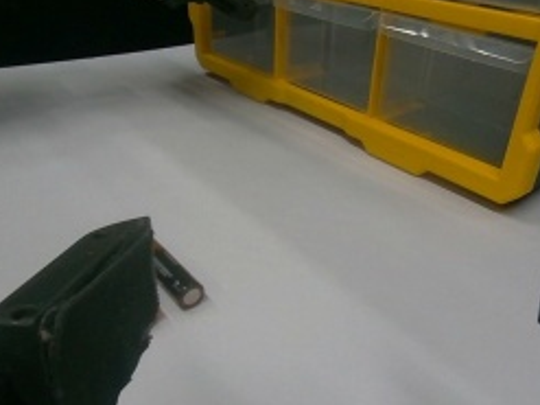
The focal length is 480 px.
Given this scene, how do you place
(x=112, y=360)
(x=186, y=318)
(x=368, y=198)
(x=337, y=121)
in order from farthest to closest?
(x=337, y=121) → (x=368, y=198) → (x=186, y=318) → (x=112, y=360)

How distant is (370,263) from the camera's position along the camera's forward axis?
26.0cm

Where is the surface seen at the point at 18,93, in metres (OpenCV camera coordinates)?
(-0.248, -0.108, 0.493)

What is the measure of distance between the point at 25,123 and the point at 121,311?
40.0cm

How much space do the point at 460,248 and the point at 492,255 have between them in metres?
0.02

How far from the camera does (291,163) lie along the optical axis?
0.36 metres

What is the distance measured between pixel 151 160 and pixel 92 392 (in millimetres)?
307

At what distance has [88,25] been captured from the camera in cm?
61.1

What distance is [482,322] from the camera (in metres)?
0.22

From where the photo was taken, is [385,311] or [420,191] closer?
[385,311]

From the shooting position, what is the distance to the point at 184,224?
295 millimetres

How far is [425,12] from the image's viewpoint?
30.6 cm

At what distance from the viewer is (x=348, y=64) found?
1.264 feet

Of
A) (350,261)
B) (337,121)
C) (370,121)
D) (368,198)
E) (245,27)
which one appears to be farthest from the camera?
(245,27)

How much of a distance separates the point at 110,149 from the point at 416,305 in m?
0.26

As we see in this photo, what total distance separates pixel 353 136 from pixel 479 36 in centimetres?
14.4

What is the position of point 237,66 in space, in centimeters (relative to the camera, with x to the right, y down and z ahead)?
(-3.2, -13.9, 49.5)

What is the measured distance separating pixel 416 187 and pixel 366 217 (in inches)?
2.34

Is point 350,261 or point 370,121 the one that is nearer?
point 350,261

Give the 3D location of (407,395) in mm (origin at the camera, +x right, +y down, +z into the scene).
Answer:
(56, 78, 187)

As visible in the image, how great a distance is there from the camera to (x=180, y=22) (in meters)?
0.67

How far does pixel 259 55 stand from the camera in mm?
471

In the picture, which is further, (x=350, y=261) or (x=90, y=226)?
(x=90, y=226)
